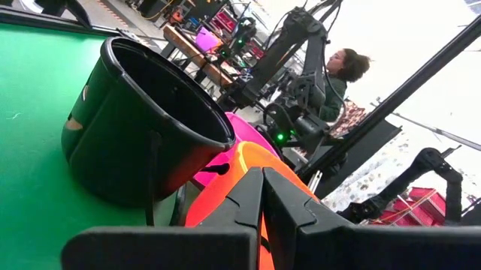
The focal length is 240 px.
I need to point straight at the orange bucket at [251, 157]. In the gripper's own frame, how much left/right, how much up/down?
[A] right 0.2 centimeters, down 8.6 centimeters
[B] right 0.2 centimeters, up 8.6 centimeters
[A] right 0.2 centimeters, down 8.6 centimeters
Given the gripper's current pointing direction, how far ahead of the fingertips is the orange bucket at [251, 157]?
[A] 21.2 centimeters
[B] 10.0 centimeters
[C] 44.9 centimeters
[A] 21.2 centimeters
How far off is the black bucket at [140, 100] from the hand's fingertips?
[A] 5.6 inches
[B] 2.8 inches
[A] 5.6 inches
